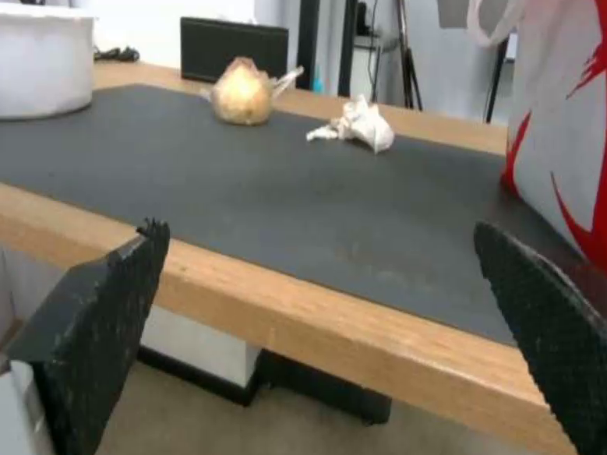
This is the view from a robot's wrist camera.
Q: What's the camera's distance to pixel (350, 151)?
1) 0.861 m
2) 0.490 m
3) 0.279 m
A: 2)
Q: is pixel (397, 413) more distant from the lens than pixel (235, 259)
1) Yes
2) No
A: 1)
Q: Guess how far pixel (503, 364) is from the lens.
1) 0.223 m
2) 0.103 m
3) 0.482 m
4) 1.042 m
A: 1)
Q: Would pixel (370, 451) be farther from the viewpoint than pixel (54, 385)?
1) No
2) Yes
A: 2)
Q: Please estimate how far pixel (370, 451) lies from pixel (235, 259).
1) 3.959 m
2) 0.511 m
3) 2.001 m
4) 1.012 m
A: 4)
Q: From pixel (397, 413), how far is pixel (503, 364)?
1) 1.568 m
2) 1.109 m
A: 2)
